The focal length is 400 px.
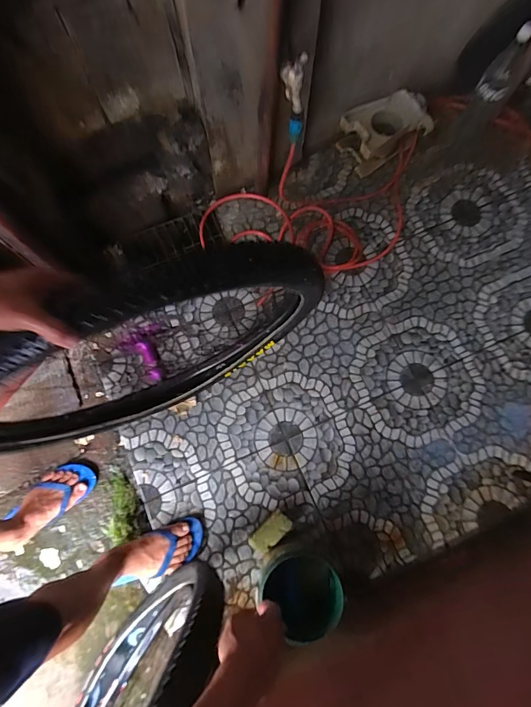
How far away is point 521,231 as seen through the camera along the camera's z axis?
121.4 centimetres

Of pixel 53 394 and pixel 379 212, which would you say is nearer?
pixel 53 394

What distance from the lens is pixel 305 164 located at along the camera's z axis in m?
1.248

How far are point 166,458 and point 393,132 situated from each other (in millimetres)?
1135

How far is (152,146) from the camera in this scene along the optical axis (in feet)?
3.341

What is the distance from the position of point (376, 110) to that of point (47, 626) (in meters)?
1.430

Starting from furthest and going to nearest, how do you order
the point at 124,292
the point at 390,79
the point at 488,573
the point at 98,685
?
the point at 390,79 → the point at 98,685 → the point at 488,573 → the point at 124,292

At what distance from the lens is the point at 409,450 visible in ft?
3.465

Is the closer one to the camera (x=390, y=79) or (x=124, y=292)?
(x=124, y=292)

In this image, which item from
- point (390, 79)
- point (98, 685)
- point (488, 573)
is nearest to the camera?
point (488, 573)

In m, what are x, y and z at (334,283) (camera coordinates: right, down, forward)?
(0.201, -0.202, 1.168)

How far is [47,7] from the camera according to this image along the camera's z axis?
2.293 ft

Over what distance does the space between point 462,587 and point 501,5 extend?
4.564ft

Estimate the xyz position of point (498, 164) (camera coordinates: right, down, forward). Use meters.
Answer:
(0.730, -0.592, 1.271)

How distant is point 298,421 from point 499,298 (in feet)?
2.247

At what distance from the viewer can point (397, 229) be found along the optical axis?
1222 mm

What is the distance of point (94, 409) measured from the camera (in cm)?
94.7

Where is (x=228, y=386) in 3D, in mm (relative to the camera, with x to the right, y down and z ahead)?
(-101, 91, 1096)

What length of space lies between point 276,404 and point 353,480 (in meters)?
0.278

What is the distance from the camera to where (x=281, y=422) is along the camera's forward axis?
3.539 ft

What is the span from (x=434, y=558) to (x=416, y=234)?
896 mm

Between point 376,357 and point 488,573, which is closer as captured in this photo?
point 488,573

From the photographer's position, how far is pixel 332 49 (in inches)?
43.31
